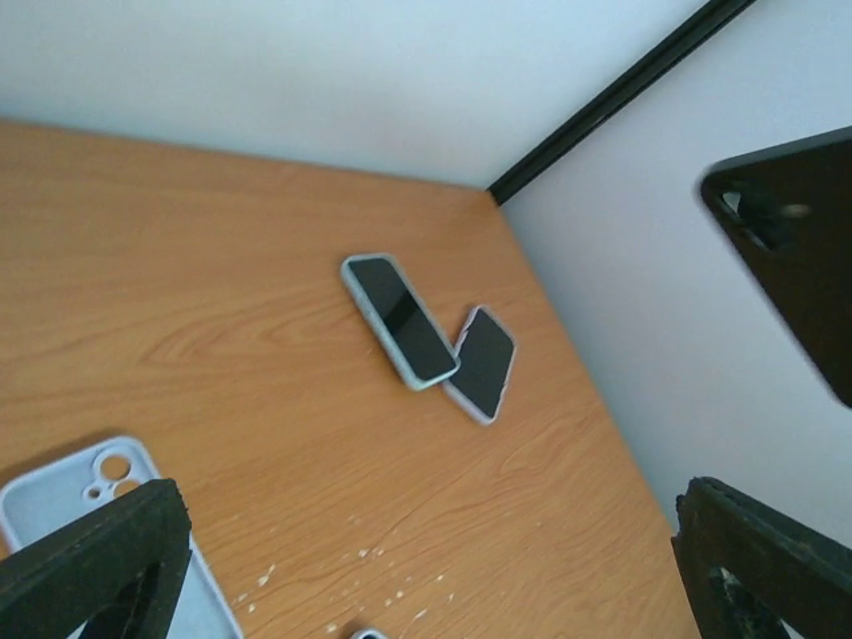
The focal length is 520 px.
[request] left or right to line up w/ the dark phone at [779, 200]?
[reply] right
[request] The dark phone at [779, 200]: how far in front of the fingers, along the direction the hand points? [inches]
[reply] 3.9 in
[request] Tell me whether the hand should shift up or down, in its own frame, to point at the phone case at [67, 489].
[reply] down
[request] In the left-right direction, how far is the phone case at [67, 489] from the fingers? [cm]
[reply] left: 20.3 cm
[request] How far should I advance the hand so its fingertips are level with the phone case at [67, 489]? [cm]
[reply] 15.0 cm
